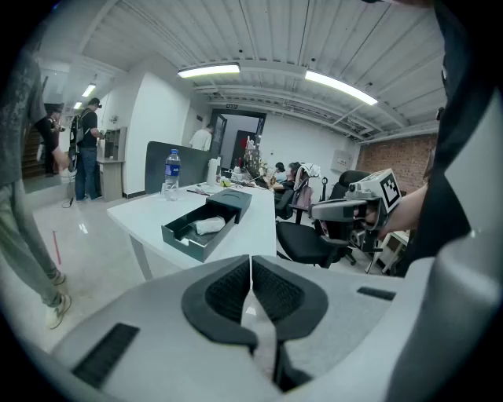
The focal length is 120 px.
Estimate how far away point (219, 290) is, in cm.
6.4
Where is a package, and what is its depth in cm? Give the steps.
Pixel: (210, 224)
Opposite edges: (194, 229), (225, 223)
Apparent span = sqrt((225 - 194)^2 + (229 - 223)^2) = 32 px
True span: about 9.7 cm
Depth = focal length * true span / apparent span = 120 * 9.7 / 32 = 36.4 cm
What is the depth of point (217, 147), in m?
3.97
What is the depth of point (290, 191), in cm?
151.3
